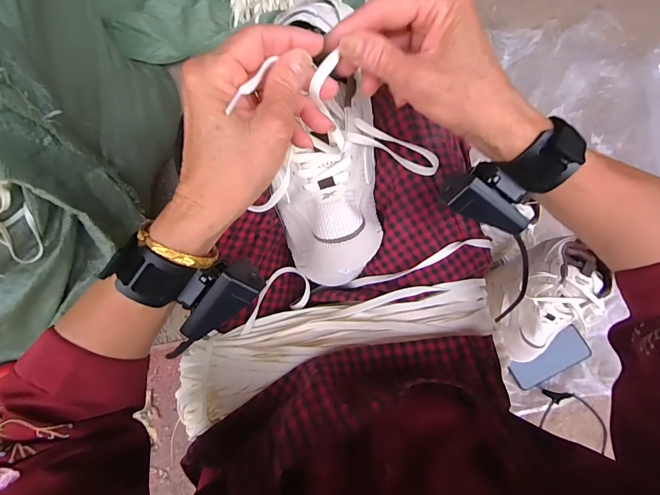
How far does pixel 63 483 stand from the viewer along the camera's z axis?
218 millimetres

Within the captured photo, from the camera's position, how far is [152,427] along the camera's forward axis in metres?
0.762

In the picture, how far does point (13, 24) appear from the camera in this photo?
48.6 cm

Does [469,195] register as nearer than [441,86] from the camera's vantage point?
No

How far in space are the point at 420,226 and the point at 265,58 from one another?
0.695 ft

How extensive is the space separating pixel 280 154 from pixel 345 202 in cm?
12.6

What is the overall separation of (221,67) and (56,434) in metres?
0.252

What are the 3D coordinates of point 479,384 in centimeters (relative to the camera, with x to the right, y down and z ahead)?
(12.3, 11.3, 29.4)

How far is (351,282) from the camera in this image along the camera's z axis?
0.402 metres

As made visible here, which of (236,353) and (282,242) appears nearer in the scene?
(236,353)

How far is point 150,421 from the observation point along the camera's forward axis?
29.92 inches

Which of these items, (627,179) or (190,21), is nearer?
(627,179)

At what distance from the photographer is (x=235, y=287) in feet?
0.816

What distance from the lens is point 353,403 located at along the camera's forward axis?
10.44 inches

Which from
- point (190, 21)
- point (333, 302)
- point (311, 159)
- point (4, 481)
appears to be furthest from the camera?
point (190, 21)

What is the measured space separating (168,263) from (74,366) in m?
0.089

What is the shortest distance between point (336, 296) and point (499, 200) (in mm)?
191

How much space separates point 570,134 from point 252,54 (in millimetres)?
211

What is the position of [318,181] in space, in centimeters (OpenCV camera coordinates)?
(-1.1, -6.3, 33.8)

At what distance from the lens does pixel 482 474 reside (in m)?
0.221

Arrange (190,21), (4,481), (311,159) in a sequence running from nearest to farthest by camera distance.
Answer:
(4,481)
(311,159)
(190,21)

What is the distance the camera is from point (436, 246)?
35.7 cm

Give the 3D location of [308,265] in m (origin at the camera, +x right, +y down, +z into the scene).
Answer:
(-0.023, 0.019, 0.376)
